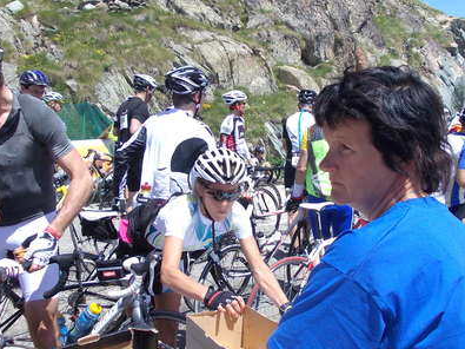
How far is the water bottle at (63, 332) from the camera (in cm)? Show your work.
Edge pixels: (61, 314), (64, 345)
Actual size ~ 15.4 cm
Size in pixels = sqrt((64 - 61)**2 + (345 - 314)**2) = 31 px
Focal length ~ 570 px
Depth = focal length * actual size / size in pixels = 570 * 15.4 / 31 = 283.2 cm
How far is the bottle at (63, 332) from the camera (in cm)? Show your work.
Edge pixels: (61, 315), (64, 345)
Actual size ~ 14.9 cm
Size in pixels = sqrt((64 - 61)**2 + (345 - 315)**2) = 30 px
Depth = focal length * actual size / size in pixels = 570 * 14.9 / 30 = 283.1 cm
